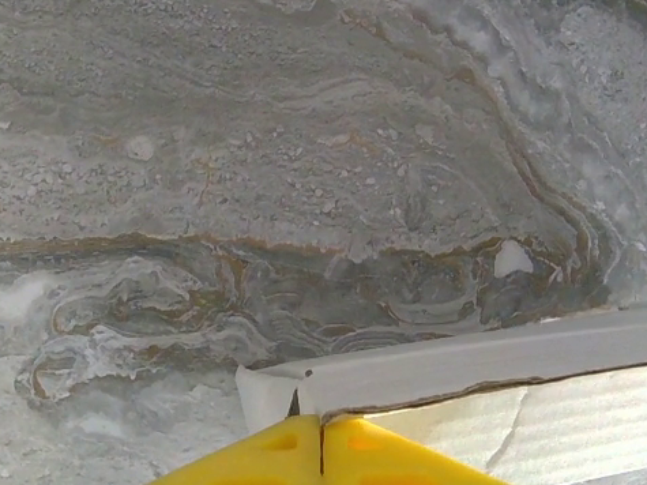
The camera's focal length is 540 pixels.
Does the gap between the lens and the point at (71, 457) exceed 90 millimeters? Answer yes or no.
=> Yes.
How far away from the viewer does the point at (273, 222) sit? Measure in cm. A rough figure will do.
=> 23 centimeters.
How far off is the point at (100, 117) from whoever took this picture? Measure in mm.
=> 211 millimeters.
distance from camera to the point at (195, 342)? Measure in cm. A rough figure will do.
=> 23 centimeters.
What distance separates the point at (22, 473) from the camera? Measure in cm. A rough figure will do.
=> 21 centimeters.
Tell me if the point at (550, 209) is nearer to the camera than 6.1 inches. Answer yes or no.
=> No.
